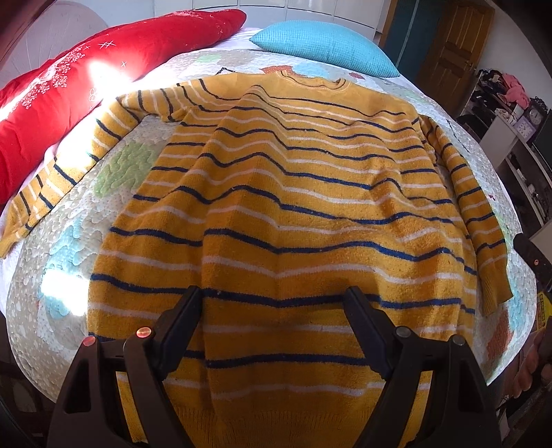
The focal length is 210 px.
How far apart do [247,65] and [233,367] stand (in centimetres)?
51.7

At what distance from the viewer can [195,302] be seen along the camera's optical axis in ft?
0.327

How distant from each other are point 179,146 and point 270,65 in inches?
13.57

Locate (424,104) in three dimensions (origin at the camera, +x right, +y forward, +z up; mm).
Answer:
(401, 383, 338)

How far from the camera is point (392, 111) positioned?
0.263 m

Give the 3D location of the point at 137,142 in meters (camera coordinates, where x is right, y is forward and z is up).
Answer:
(-0.171, 0.210, 0.111)

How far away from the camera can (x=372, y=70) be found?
1.400 feet

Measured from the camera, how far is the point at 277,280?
0.127 metres

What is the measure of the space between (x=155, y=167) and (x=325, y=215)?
0.170 meters

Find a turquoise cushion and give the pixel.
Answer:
(324, 45)

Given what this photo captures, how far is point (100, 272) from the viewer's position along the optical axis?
0.350 feet

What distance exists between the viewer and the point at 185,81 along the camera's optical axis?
31.2 cm

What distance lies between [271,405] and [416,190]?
0.789 ft

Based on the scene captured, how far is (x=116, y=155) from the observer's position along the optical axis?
0.195 metres

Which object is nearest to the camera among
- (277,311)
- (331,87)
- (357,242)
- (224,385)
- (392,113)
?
(224,385)

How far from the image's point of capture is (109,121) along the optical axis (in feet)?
0.617

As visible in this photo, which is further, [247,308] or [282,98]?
[282,98]

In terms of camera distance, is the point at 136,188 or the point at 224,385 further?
the point at 136,188

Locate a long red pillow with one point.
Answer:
(86, 86)

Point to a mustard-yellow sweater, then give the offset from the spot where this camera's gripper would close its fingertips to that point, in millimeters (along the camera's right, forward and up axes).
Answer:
[293,214], offset (16, 34, 48)
